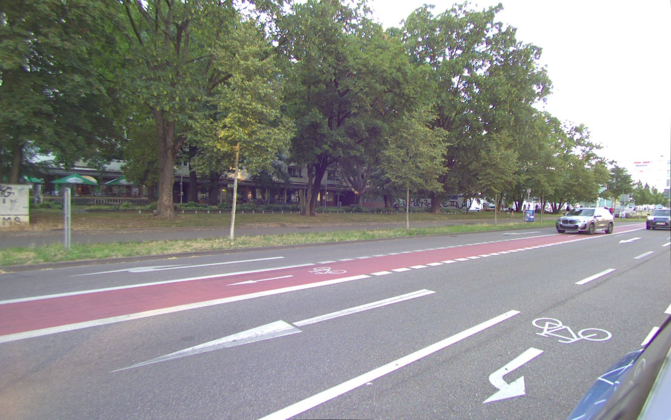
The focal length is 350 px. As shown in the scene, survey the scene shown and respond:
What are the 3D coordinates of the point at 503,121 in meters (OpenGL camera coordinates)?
(12.91, 6.06, -26.03)

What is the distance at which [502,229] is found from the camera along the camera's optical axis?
2279cm

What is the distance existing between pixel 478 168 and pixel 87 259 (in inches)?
1111

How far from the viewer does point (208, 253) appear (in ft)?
34.1

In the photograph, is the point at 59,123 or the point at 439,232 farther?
the point at 439,232

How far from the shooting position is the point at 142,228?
47.4 ft

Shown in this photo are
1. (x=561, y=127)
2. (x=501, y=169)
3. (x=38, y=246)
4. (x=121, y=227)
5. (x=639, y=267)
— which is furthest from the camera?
(x=561, y=127)

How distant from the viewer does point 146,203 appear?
31748 mm

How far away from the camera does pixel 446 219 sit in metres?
28.9

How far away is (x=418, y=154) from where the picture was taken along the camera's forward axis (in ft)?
62.9

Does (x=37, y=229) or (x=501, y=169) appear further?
(x=501, y=169)

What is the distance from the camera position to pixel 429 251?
11.3 metres

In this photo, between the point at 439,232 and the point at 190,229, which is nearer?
the point at 190,229

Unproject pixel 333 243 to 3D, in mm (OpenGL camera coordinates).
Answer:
(117, -1409, -13543)

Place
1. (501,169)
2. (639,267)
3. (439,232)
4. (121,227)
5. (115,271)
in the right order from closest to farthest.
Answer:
(115,271)
(639,267)
(121,227)
(439,232)
(501,169)

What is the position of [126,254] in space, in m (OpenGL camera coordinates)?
(-5.44, -1.23, -9.23)

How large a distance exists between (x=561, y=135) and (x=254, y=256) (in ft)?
173

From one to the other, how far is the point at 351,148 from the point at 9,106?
1313 centimetres

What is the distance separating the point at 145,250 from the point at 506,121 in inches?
1101

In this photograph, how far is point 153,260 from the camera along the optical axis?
9100 mm

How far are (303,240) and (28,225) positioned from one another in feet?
33.4

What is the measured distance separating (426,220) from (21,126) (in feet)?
78.5

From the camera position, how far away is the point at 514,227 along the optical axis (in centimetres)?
2400
